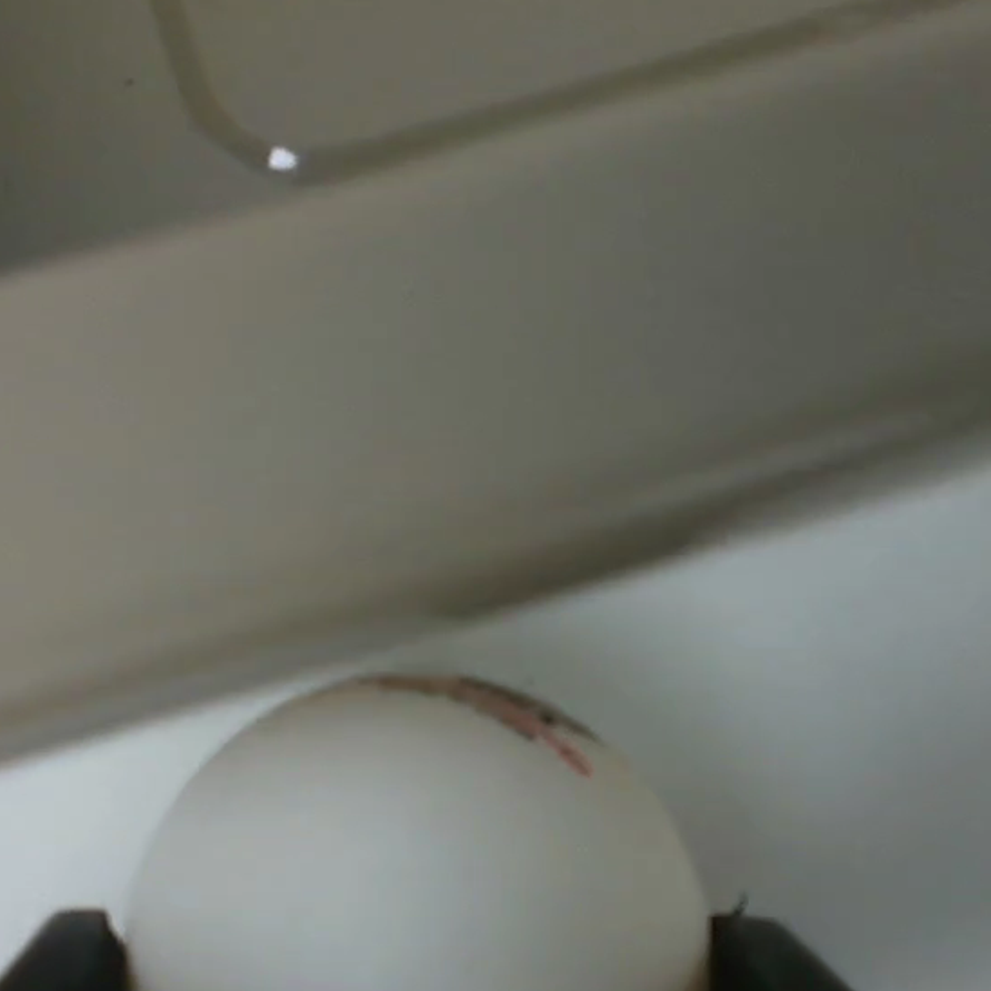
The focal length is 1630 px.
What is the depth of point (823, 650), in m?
0.146
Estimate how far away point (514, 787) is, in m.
0.102
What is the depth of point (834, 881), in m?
0.140
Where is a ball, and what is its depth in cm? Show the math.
Position in the image: (424, 917)
Edges: (132, 968), (704, 968)
Span in pixels = 704 - 132 = 572 px
True span: about 3.7 cm
Distance from the camera = focal length * true span / span in pixels = 1630 * 3.7 / 572 = 10.5 cm
